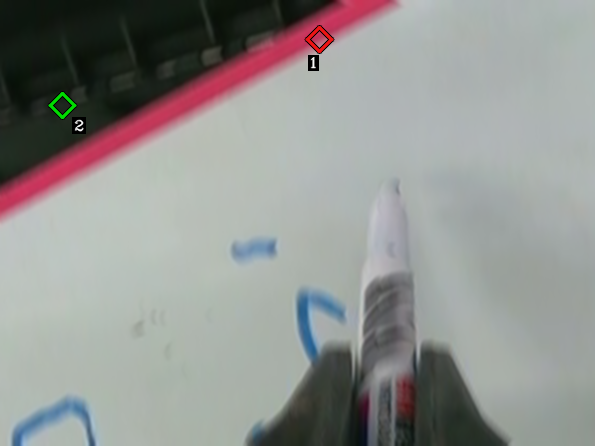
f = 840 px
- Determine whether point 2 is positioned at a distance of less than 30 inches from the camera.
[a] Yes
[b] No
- a
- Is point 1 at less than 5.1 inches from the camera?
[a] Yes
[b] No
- b
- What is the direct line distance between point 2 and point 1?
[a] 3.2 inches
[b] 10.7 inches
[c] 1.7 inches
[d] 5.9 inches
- d
